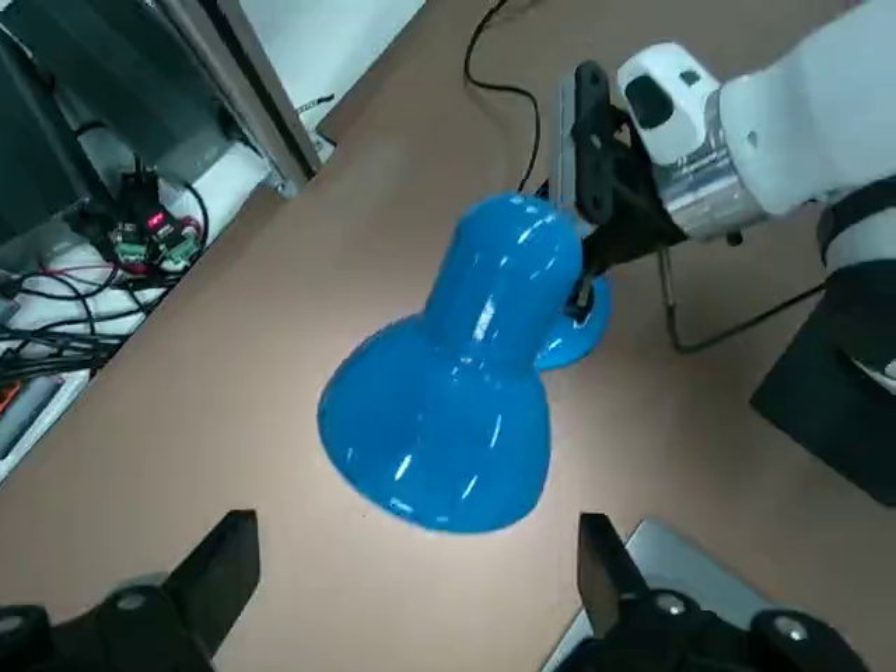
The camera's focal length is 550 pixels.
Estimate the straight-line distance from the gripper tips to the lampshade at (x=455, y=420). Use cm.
7.4 cm
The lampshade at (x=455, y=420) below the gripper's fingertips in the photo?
no
